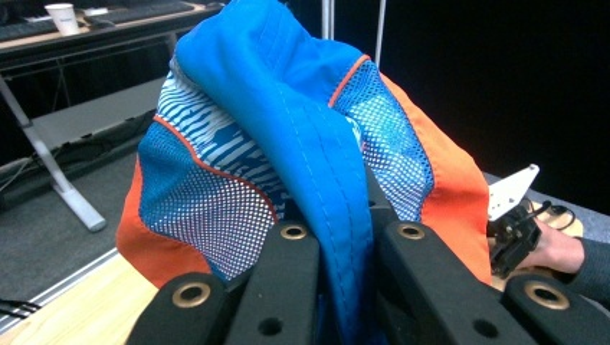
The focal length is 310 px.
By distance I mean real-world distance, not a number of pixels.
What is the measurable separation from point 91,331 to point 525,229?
0.591 meters

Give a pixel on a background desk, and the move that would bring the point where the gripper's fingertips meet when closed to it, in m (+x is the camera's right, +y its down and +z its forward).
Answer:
(95,42), offset (-0.654, -0.409, 0.839)

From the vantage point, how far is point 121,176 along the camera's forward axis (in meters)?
1.646

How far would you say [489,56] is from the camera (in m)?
1.142

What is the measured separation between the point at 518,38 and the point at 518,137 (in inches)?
14.77

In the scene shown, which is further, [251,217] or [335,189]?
[251,217]

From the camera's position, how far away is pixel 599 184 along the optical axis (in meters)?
1.135

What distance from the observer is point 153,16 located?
1.195 m

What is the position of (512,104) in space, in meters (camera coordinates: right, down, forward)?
(0.784, -0.259, 1.170)

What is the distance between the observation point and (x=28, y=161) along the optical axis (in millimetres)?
1682

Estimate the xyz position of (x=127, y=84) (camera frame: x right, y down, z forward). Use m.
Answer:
(-1.052, -0.525, 1.835)

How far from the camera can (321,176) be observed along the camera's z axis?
83 millimetres

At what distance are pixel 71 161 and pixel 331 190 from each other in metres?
2.115

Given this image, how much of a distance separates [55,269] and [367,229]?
1500 millimetres

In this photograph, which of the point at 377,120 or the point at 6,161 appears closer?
the point at 377,120

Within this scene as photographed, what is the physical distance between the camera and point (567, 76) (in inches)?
40.51

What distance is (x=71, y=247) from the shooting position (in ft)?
4.125

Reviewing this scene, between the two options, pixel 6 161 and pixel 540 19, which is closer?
pixel 540 19
